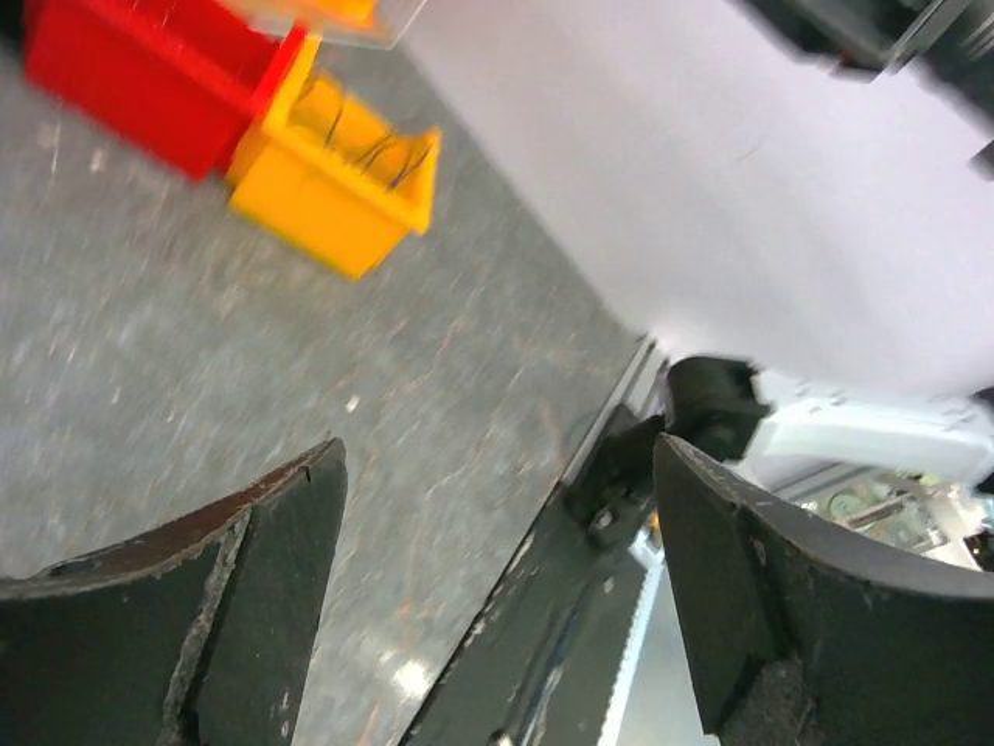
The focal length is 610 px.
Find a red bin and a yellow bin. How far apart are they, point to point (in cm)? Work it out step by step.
Red bin: at (174, 73), depth ~ 33.9 cm
Yellow bin: at (322, 171), depth ~ 38.5 cm
Gap in the image plane ~ 8.1 cm
Depth gap = 38.5 - 33.9 = 4.6 cm
Straight-line distance = sqrt(gap in the image plane**2 + depth gap**2) = sqrt(8.1**2 + 4.6**2) = 9.3 cm
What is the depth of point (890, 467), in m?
0.50
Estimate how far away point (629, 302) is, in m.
0.82
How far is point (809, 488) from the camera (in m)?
0.85
